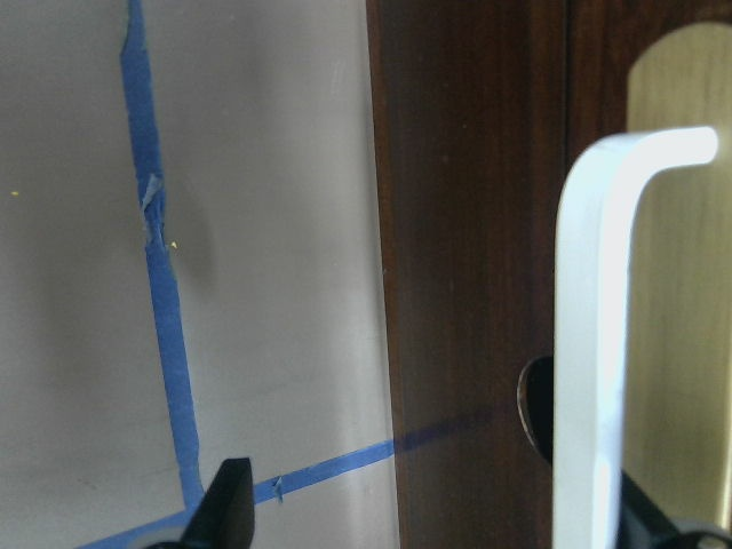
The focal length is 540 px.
**dist point (216, 74) to the white handle at (589, 344)?
(A) 0.180 meters
(B) 0.088 meters**
A

**dist point (58, 86) to point (273, 460)?
(A) 0.890 meters
(B) 0.190 meters
(C) 0.411 meters**
B

**dist point (25, 329) to point (598, 172)?
(A) 0.305 meters
(B) 0.443 meters
(C) 0.209 meters**
C

**dist point (468, 158) to point (95, 437)?
(A) 0.192 meters
(B) 0.381 meters**
A

**Find the distance between point (58, 86) and the camera.
(A) 0.138 meters
(B) 0.196 meters**
B

